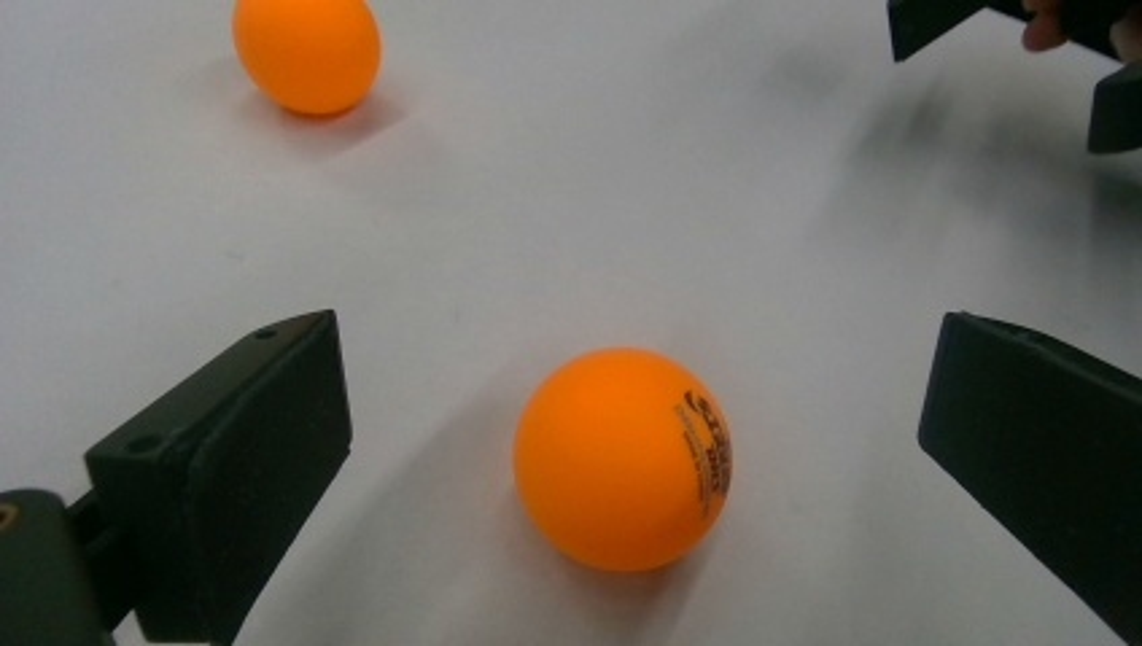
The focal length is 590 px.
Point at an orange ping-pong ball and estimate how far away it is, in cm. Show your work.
Position in the image: (623, 458)
Endpoints: (622, 348), (622, 571)
Apparent size = 571 - 348 = 223 px
True size: about 3.8 cm
Depth = focal length * true size / apparent size = 590 * 3.8 / 223 = 10.1 cm
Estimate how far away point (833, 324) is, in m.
0.170
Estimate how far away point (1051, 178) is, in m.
0.242
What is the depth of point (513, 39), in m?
0.232
